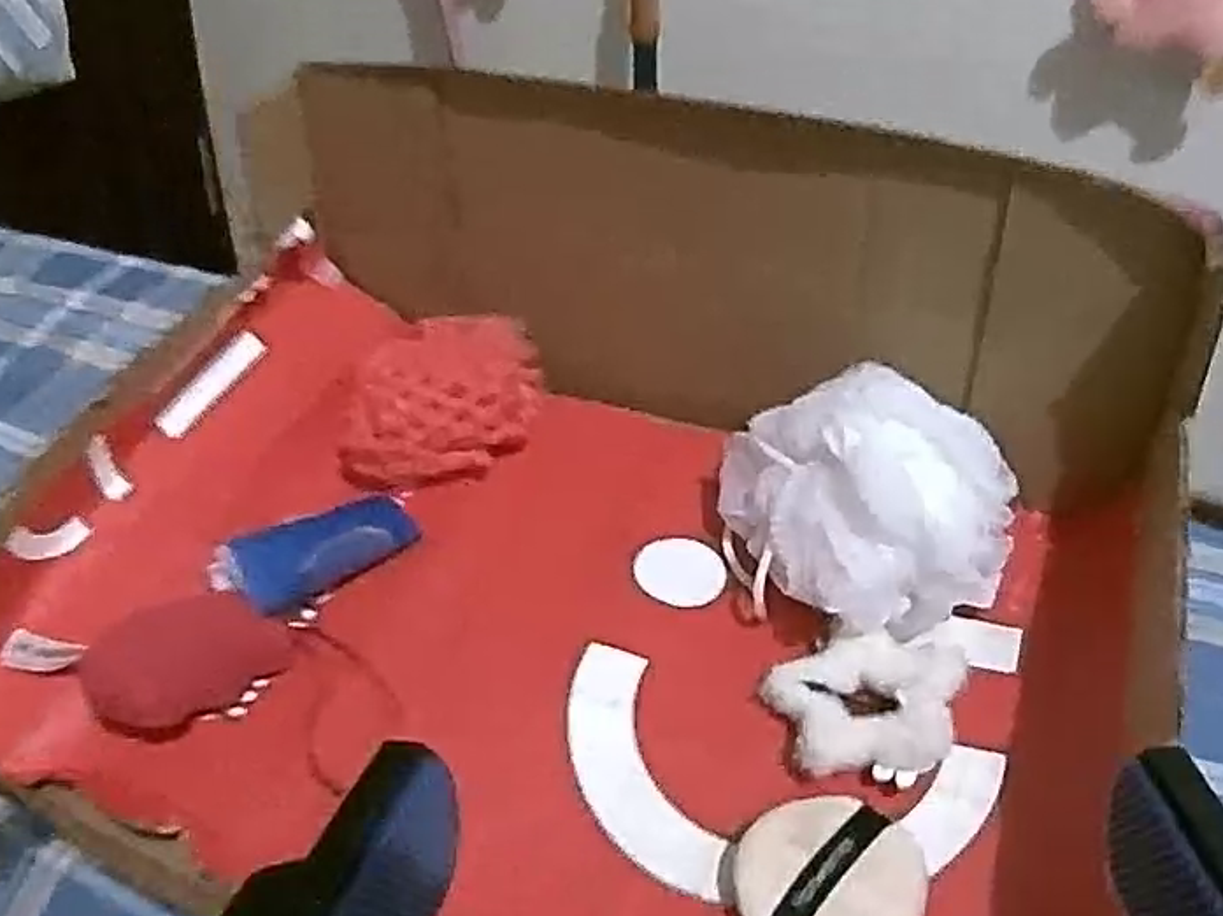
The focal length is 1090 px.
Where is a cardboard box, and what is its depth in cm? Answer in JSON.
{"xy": [692, 265], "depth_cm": 39.4}
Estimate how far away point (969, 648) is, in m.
0.362
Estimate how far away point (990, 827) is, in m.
0.308
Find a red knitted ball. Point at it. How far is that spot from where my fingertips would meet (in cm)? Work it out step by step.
Where the fingertips would meet: at (784, 777), depth ≈ 12.9 cm
Red knitted ball: at (448, 393), depth ≈ 38.7 cm
Forward = object depth - fingertip depth = 38.7 - 12.9 = 25.8 cm
Right of the fingertips ≈ -12.2 cm
Down from the fingertips ≈ -6.8 cm
Distance = sqrt(forward^2 + right^2 + down^2) = sqrt(25.8^2 + (-12.2)^2 + (-6.8)^2) = 29.3 cm
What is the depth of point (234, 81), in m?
1.507
